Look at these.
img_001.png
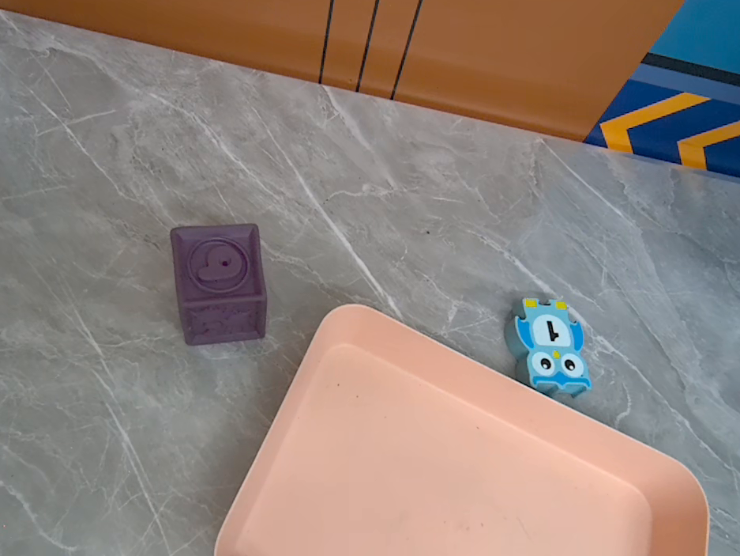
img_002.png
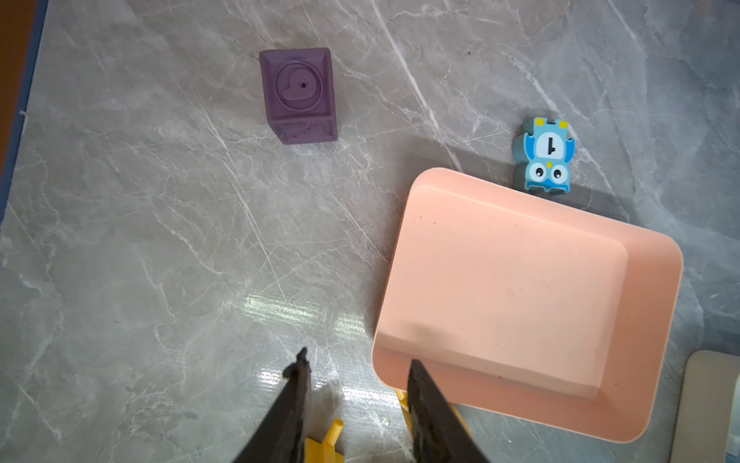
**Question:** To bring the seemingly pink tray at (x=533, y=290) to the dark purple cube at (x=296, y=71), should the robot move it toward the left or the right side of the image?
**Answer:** left

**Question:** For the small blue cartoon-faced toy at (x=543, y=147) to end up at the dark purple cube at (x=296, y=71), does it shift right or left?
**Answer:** left

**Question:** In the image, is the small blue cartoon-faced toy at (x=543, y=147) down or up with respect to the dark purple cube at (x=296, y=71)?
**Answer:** down

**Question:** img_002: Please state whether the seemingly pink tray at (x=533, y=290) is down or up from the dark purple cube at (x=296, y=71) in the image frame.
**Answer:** down

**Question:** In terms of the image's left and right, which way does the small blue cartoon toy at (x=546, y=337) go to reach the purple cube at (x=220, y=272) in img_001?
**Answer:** left

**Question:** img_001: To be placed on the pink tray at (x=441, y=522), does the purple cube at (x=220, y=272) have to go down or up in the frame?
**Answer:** down

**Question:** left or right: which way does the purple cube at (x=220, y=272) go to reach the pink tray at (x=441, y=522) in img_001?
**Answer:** right

